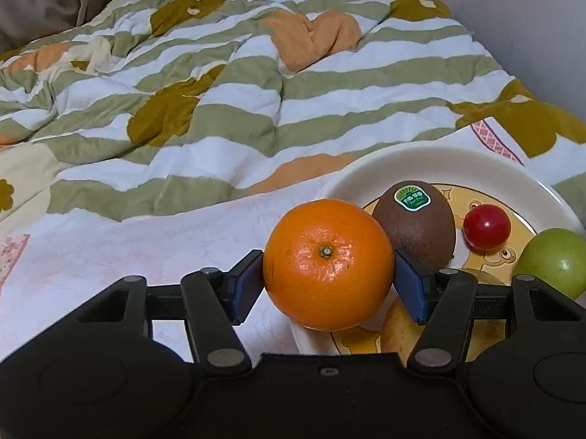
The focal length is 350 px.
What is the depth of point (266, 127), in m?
0.555
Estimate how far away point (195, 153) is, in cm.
47.8
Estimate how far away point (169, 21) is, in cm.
82.4
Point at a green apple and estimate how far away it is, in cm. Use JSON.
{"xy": [560, 257], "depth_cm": 16.6}
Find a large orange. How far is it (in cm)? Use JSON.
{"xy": [328, 255], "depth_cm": 12.8}
